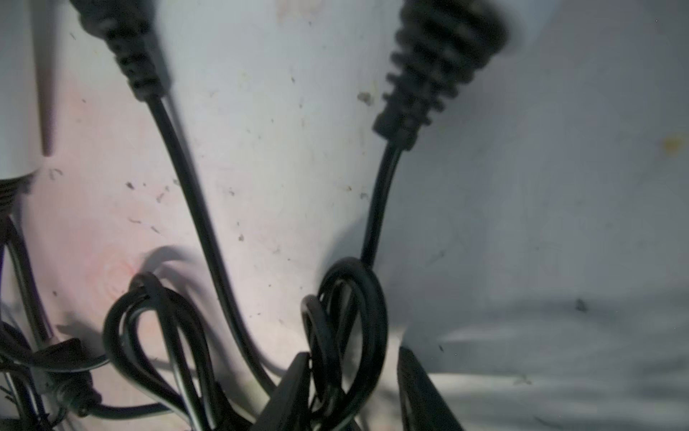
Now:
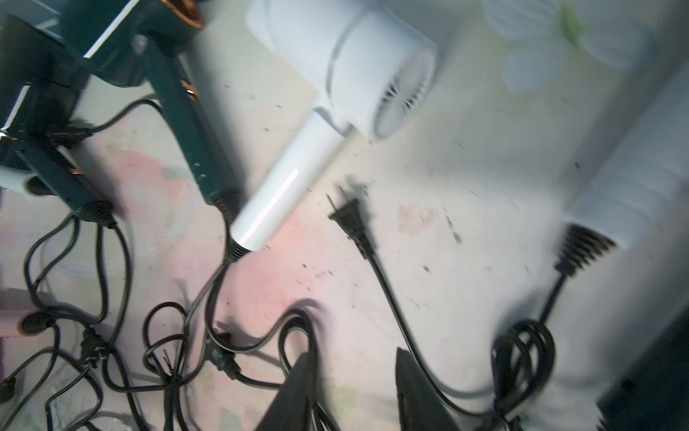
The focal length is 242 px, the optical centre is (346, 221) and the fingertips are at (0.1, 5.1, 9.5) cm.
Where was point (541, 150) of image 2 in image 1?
out of view
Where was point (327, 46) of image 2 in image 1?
out of view
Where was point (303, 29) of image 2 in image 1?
out of view
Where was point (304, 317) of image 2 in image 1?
[154, 286]
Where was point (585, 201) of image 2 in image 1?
out of view
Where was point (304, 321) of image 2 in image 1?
[153, 294]
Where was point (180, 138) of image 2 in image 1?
out of view
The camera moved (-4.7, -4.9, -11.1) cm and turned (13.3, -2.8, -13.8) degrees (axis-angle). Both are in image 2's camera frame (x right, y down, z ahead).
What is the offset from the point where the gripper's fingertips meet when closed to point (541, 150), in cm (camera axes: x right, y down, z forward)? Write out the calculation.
Same point in image 1: out of view, so can't triangulate
Estimated depth ~ 17.0 cm
Right of the camera ~ 13.7 cm
Down from the camera ~ -4.7 cm
From the fingertips = (right, down, depth) - fingertips = (13.7, -4.7, 17.0) - (0.1, 5.1, 9.5) = (13.6, -9.8, 7.5) cm
Between the fingers? no
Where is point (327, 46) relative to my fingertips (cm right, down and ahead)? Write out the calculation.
Same point in image 1: out of view, so can't triangulate
Estimated depth ~ 15.5 cm
Right of the camera ~ -1.2 cm
Down from the camera ~ -10.5 cm
From the fingertips = (right, down, depth) - fingertips = (-1.2, -10.5, 15.5) - (0.1, 5.1, 9.5) = (-1.3, -15.6, 6.0) cm
Between the fingers? no
